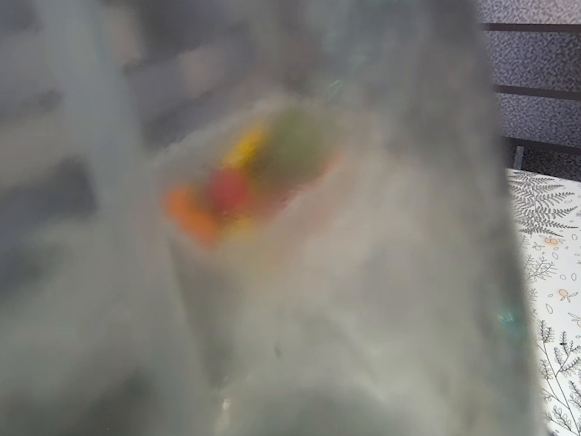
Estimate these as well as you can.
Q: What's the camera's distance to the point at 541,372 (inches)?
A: 14.3 in.
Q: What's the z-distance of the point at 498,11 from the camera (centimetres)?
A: 54.6 cm.
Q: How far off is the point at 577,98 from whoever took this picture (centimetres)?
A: 55.0 cm.
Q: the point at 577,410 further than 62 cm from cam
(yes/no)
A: No.
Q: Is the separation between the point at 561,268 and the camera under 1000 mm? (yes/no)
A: Yes.
